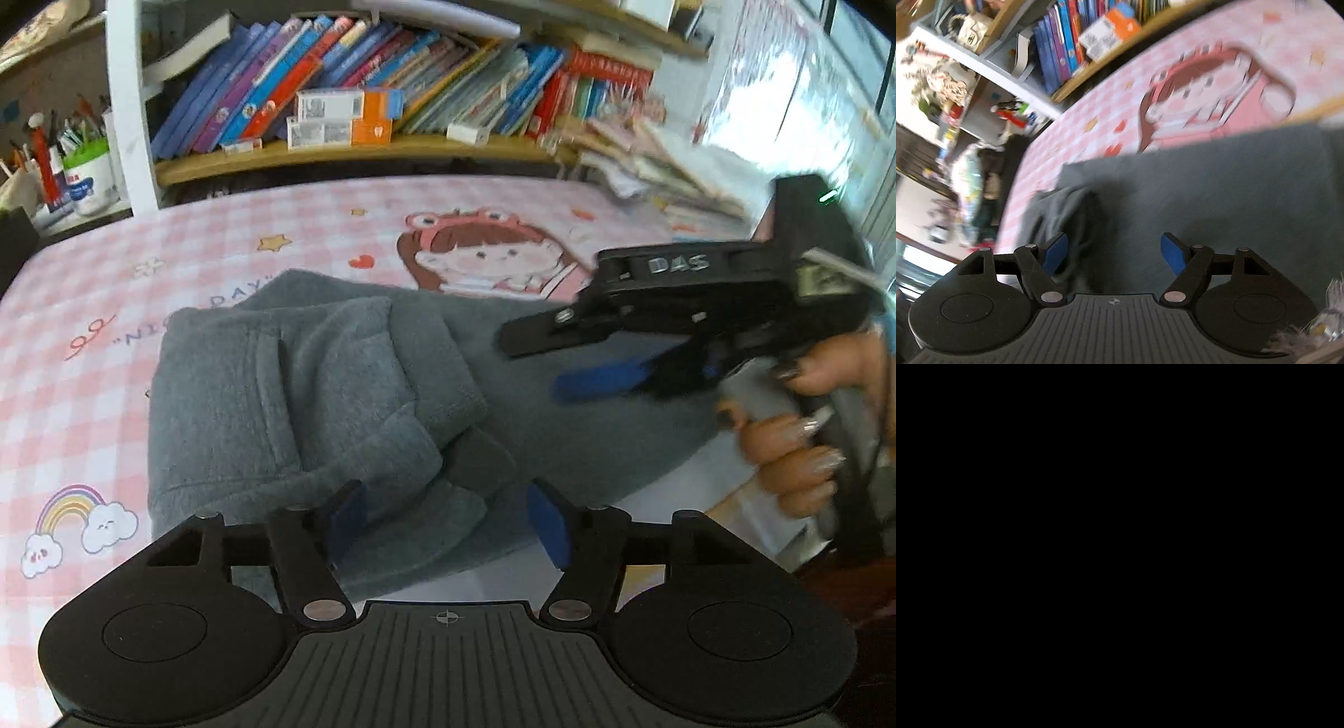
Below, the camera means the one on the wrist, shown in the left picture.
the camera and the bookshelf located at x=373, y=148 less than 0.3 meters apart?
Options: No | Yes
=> No
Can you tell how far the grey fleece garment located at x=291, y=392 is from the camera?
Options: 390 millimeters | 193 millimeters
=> 193 millimeters
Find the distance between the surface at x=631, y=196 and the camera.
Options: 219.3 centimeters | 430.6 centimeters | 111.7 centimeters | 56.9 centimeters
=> 56.9 centimeters
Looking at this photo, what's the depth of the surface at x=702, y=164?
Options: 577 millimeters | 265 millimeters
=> 577 millimeters
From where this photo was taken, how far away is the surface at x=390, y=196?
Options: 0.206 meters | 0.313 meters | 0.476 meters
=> 0.476 meters
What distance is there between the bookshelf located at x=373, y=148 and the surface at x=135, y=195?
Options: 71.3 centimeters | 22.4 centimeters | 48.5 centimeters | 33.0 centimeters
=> 33.0 centimeters
